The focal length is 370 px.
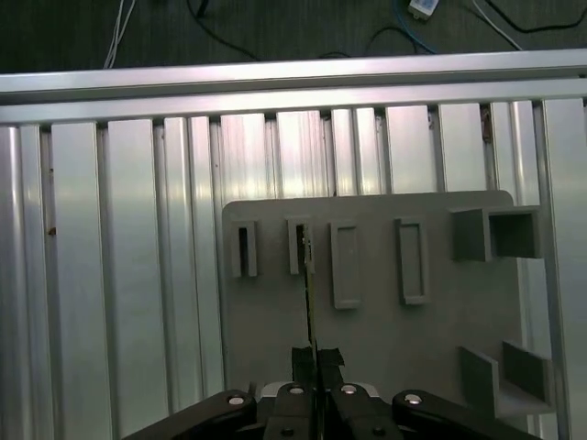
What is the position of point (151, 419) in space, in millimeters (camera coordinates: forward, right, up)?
(249, -97, -134)

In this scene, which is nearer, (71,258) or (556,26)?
(71,258)

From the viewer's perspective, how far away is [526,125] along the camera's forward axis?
0.877 ft

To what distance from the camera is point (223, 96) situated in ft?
0.85

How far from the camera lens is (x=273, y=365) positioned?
24.7 centimetres

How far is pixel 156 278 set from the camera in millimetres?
253

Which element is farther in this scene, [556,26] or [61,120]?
[556,26]

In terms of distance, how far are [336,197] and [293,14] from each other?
106.9 centimetres

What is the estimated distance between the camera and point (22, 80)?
252mm

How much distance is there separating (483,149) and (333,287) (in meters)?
0.15

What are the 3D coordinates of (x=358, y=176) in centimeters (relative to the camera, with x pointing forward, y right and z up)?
(26.3, 4.8, 3.5)

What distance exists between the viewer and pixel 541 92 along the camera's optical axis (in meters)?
0.27

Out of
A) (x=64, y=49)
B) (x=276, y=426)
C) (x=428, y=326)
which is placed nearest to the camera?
(x=276, y=426)

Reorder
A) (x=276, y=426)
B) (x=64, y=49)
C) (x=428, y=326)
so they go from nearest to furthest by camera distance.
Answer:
(x=276, y=426)
(x=428, y=326)
(x=64, y=49)

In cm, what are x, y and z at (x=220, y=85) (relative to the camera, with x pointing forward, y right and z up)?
(26.2, -5.2, 10.1)

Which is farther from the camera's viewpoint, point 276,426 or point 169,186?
point 169,186

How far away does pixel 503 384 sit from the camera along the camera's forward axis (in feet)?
0.79

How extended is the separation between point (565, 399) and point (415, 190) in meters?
0.19

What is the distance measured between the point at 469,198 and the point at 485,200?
0.48 inches

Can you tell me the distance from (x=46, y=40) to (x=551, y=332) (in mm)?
1409

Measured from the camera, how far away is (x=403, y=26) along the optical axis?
1.13 m

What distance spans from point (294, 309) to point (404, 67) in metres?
0.19

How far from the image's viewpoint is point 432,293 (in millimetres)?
252
